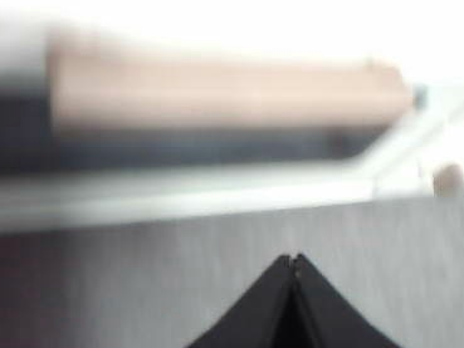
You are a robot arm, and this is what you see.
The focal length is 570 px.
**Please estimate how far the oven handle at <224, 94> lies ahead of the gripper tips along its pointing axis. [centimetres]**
8.9 cm

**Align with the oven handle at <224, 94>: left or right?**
Left

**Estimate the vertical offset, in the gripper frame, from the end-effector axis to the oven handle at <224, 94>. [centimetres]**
Up 2.2 cm

